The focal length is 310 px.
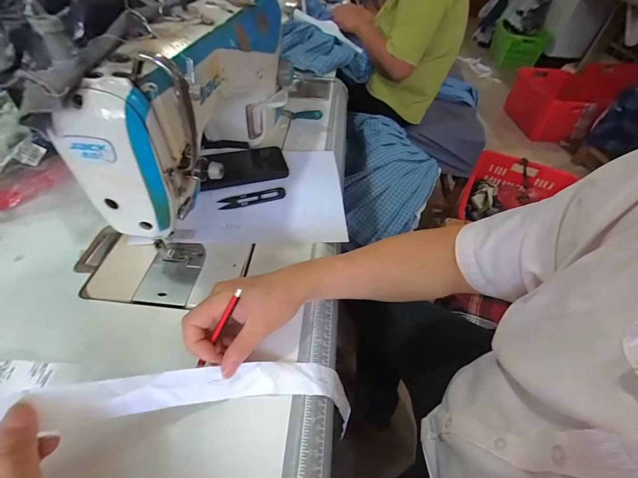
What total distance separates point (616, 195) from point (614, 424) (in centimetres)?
15.6

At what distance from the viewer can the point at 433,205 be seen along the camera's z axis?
1520mm

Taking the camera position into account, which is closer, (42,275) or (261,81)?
(42,275)

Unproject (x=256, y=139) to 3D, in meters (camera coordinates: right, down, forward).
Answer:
(-0.113, -0.180, 0.553)

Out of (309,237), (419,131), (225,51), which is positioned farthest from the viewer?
(419,131)

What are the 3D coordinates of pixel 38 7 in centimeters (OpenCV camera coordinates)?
(-25.5, -21.1, 27.9)

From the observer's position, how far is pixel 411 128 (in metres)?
1.224

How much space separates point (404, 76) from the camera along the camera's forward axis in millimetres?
1041

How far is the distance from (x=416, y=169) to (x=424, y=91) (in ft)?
1.401

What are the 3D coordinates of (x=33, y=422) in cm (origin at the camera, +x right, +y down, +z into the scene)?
(-19.5, 12.5, 21.0)

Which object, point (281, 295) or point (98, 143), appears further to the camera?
point (281, 295)

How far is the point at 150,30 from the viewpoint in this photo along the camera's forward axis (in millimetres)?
285

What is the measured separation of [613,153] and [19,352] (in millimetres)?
2608

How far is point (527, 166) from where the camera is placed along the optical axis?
144.4 centimetres

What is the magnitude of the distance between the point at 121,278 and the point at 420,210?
0.731m

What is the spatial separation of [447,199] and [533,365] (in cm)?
135.4

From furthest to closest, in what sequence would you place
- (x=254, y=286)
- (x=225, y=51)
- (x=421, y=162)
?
(x=421, y=162)
(x=225, y=51)
(x=254, y=286)

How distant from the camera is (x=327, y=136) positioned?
2.085 feet

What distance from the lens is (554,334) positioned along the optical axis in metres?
0.237

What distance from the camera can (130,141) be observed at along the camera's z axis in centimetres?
24.4

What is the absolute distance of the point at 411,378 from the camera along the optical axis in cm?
58.4

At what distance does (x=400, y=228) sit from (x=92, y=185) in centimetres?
71.7

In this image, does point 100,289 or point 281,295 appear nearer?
point 281,295
